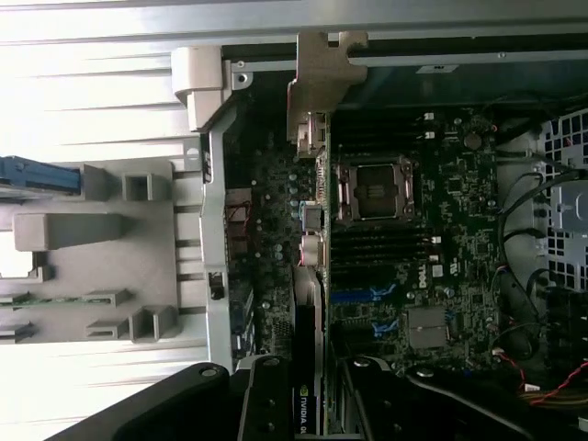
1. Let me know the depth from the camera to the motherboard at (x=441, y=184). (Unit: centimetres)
41.0 centimetres
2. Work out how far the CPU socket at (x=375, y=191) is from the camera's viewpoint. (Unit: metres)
0.404 metres
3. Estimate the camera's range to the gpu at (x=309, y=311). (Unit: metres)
0.137 metres
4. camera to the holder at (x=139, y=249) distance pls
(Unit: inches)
16.3 inches
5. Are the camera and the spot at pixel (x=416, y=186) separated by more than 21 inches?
nope
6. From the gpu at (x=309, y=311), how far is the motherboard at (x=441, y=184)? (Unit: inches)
12.9 inches
